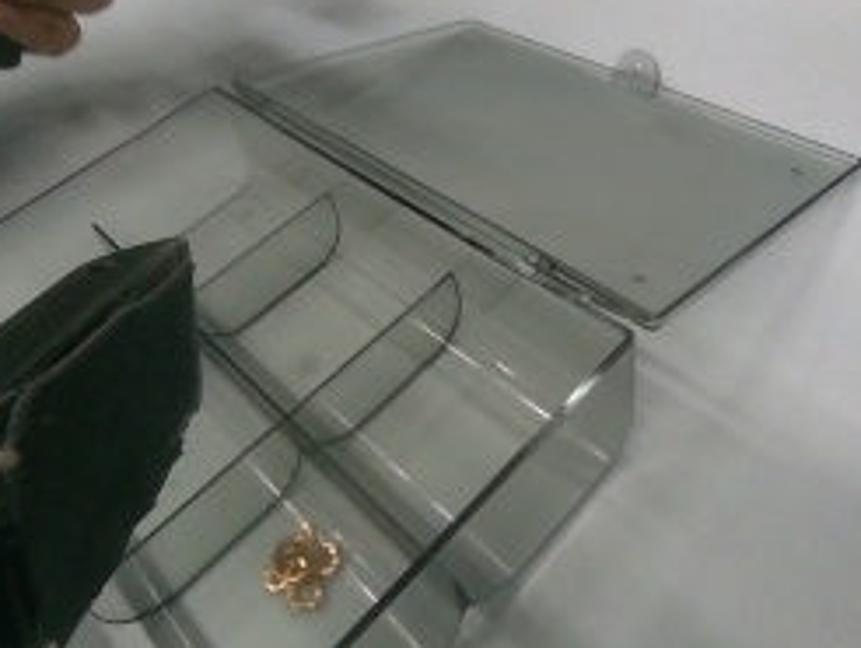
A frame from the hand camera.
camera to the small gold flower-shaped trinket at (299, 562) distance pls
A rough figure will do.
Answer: Close to 19 cm.
